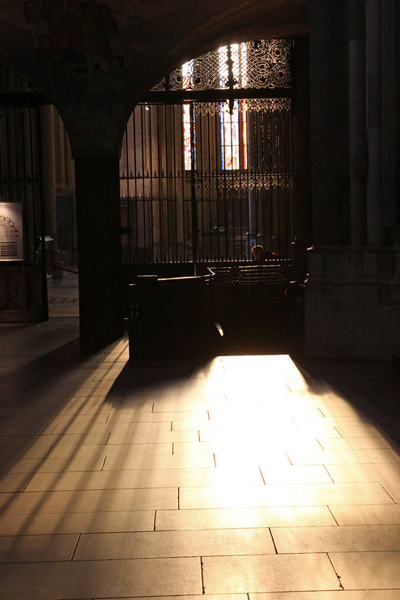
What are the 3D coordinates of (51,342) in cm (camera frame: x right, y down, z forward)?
(-185, 53, 1201)

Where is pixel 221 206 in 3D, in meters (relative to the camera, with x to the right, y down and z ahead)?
(0.67, -2.92, 30.11)

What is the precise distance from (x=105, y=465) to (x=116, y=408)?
6.08 ft

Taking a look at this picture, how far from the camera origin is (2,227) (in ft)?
46.8

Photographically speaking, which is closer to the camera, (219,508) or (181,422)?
(219,508)

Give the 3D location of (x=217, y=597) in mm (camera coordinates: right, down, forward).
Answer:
(62, 1067, 3421)

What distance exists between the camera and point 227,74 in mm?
14837

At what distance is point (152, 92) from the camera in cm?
1448

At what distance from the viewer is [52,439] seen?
625 centimetres

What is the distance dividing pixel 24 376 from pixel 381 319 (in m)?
3.52

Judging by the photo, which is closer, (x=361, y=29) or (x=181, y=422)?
(x=181, y=422)

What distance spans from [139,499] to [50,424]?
214cm

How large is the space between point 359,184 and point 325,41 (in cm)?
161

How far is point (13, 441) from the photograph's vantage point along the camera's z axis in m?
6.21

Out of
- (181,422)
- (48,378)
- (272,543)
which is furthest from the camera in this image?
(48,378)

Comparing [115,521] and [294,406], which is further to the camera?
[294,406]

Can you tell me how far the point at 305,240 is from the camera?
52.0 ft

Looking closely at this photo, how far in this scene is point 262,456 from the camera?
5.63 m

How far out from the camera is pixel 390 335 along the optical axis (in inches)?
372

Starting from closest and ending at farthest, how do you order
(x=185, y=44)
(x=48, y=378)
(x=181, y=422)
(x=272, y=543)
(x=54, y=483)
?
1. (x=272, y=543)
2. (x=54, y=483)
3. (x=181, y=422)
4. (x=48, y=378)
5. (x=185, y=44)

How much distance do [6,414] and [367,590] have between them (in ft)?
14.0

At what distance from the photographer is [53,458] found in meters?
5.69

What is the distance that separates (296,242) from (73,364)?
274 inches
